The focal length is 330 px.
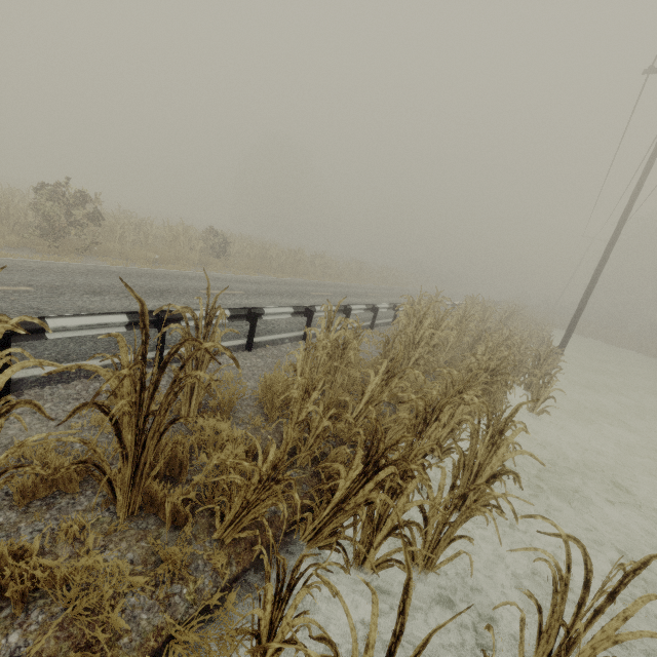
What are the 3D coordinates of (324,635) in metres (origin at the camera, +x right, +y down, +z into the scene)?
(-0.02, 1.70, 1.82)

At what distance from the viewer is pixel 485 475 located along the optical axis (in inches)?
163

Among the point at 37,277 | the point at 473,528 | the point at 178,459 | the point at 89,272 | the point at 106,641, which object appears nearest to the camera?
the point at 106,641

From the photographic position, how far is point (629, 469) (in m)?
7.66

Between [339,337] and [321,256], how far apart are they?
21.5 metres

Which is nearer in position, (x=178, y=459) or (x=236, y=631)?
(x=236, y=631)

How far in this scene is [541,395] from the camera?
848 centimetres

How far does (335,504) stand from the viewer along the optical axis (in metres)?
3.12

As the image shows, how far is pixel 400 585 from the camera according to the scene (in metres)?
3.45

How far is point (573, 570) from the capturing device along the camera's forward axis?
4.28 m

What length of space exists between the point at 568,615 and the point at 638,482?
535 cm

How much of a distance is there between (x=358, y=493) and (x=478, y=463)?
2073mm

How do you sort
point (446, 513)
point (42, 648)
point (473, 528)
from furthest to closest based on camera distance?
point (473, 528) → point (446, 513) → point (42, 648)

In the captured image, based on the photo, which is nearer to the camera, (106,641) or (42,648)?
(42,648)

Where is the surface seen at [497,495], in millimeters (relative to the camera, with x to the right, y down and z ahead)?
(1524, 1506, 2965)

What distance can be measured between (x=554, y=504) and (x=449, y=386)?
2606 millimetres

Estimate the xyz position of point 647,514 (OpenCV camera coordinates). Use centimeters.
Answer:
(584, 341, 602)

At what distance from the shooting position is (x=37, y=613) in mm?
2137

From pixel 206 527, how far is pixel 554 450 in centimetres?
788

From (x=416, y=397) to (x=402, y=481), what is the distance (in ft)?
3.21

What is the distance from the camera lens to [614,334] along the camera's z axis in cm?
3288

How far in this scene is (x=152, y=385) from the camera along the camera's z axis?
2.55 metres

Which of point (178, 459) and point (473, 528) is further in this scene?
point (473, 528)
